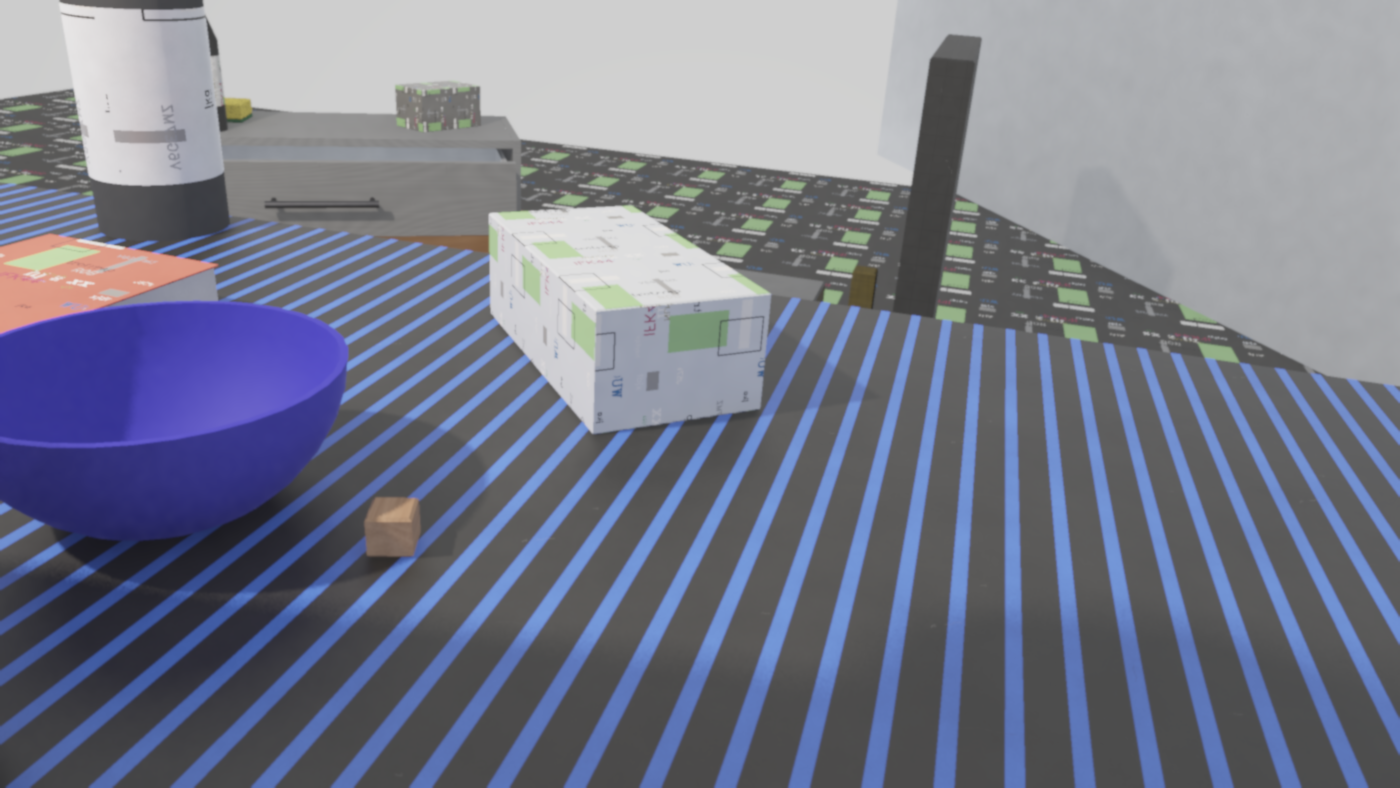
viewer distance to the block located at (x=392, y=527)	0.390 m.
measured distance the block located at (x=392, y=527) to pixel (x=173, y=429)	0.138 m.
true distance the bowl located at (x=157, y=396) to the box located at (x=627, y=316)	0.211 m.
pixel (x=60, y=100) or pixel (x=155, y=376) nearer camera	Pixel (x=155, y=376).
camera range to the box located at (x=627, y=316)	0.485 m.
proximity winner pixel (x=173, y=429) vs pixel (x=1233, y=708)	Pixel (x=1233, y=708).
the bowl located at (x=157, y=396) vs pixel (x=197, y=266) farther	Pixel (x=197, y=266).
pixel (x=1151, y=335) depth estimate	3.138 m.
